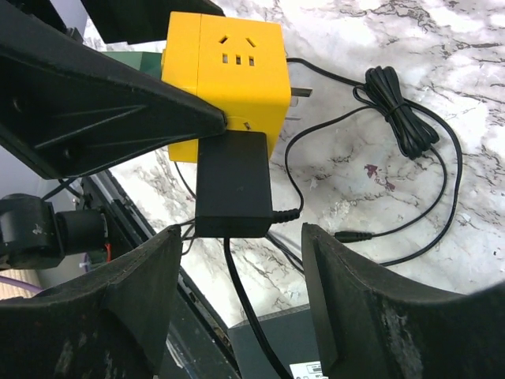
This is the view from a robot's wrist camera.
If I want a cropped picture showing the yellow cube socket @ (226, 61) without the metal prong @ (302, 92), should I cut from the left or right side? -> right
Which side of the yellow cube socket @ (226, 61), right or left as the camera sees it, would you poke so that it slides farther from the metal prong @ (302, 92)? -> right
